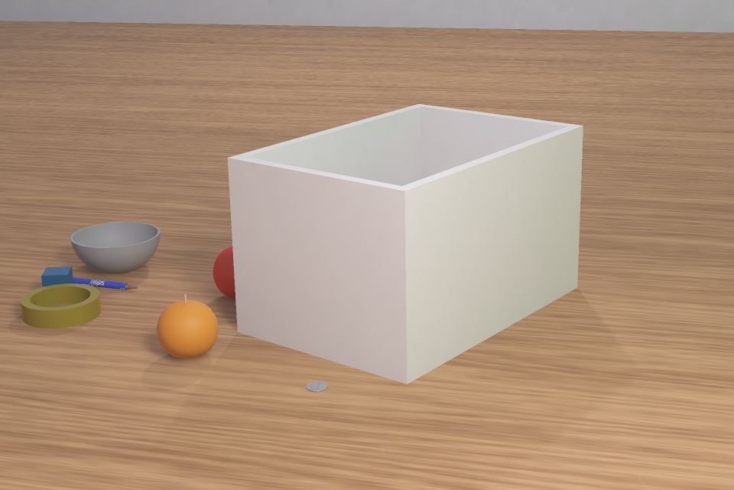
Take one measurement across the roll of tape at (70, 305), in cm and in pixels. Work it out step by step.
True size ≈ 9.6 cm
Endpoints: (22, 310), (100, 302)
Size in the image = √((100 − 22)² + (310 − 302)²) = 78 px
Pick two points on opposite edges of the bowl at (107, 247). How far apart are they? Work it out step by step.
True size ≈ 11.5 cm
Endpoints: (73, 247), (157, 247)
Size in the image = 157 − 73 = 84 px
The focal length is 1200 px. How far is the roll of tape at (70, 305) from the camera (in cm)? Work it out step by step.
Distance = focal length × true size / size in the image = 1200 × 9.6 / 78 = 147.7 cm
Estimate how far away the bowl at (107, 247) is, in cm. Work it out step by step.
Distance = focal length × true size / size in the image = 1200 × 11.5 / 84 = 164.3 cm
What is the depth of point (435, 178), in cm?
130.1
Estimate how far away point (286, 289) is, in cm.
140.3
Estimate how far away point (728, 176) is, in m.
2.129
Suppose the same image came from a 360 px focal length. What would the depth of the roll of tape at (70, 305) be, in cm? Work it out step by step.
Distance = focal length × true size / size in the image = 360 × 9.6 / 78 = 44.3 cm
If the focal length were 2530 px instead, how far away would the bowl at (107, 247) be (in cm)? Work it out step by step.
Distance = focal length × true size / size in the image = 2530 × 11.5 / 84 = 346.4 cm
